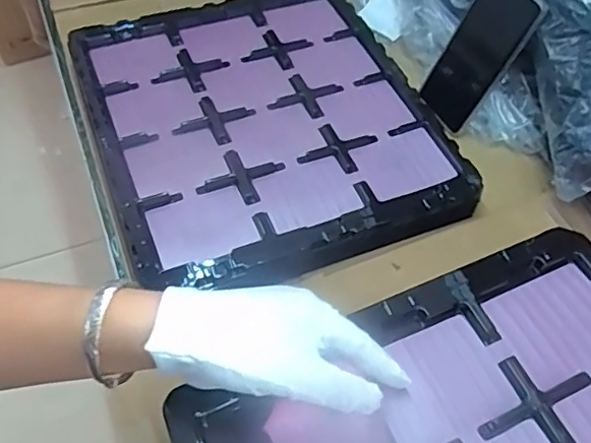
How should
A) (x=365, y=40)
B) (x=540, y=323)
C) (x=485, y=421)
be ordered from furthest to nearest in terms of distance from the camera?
(x=365, y=40) > (x=540, y=323) > (x=485, y=421)

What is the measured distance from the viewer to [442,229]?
57.3 centimetres

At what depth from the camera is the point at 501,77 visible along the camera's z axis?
0.603 metres

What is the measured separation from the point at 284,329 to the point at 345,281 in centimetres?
19.5

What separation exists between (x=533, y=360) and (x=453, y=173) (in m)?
0.229

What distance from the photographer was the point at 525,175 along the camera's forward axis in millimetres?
617

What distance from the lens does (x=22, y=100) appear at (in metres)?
1.713

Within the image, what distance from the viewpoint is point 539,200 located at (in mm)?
594

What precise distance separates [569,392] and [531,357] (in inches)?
1.26

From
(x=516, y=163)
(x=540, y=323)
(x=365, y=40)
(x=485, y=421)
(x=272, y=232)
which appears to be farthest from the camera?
(x=365, y=40)

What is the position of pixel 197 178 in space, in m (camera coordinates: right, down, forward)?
(-0.094, -0.042, 0.560)

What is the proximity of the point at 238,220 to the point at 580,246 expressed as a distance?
28.8cm

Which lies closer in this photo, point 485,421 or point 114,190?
point 485,421

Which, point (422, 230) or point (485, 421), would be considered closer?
point (485, 421)

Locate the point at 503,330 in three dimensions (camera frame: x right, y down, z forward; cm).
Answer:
(14.9, 7.8, 41.6)

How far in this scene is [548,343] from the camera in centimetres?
41.2

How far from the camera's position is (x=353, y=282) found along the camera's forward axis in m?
0.528

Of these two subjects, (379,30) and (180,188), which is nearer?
(180,188)

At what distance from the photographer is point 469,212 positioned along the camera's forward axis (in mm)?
581

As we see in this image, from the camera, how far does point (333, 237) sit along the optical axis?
20.75 inches

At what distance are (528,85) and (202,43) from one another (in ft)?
1.215

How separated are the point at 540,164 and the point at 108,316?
0.497m

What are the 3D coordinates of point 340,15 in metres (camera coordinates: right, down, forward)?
(0.056, -0.256, 0.715)
